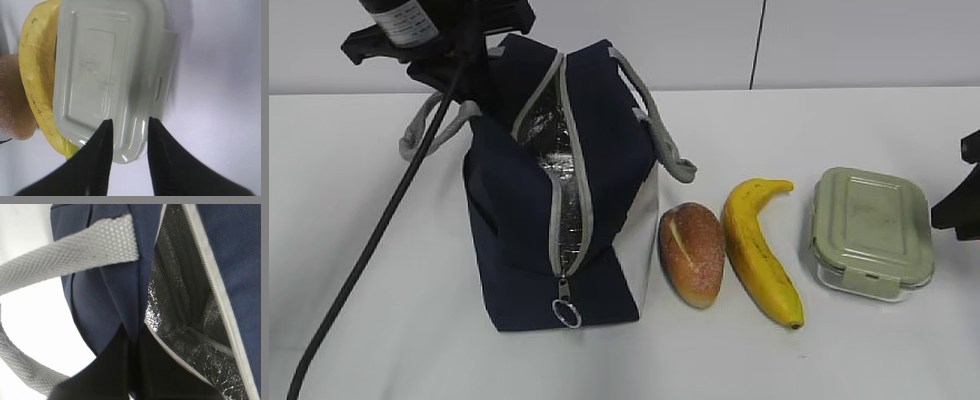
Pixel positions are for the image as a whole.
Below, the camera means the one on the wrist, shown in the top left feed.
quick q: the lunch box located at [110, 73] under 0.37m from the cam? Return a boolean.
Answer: true
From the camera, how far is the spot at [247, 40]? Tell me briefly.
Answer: Roughly 0.158m from the viewpoint.
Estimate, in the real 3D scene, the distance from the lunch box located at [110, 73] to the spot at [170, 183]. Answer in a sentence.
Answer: That's roughly 0.105m.
